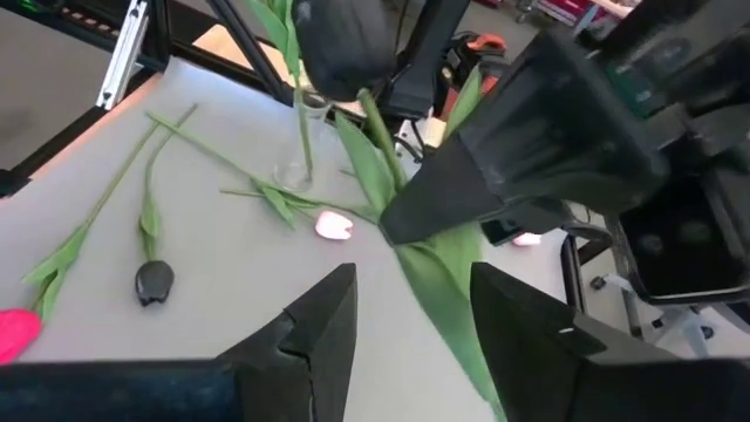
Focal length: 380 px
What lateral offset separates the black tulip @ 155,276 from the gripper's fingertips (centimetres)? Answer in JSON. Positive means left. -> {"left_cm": 23.3}
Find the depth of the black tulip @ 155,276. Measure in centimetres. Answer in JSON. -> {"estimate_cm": 37.8}
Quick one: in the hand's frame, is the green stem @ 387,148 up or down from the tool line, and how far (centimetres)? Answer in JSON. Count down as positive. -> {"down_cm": -2.8}
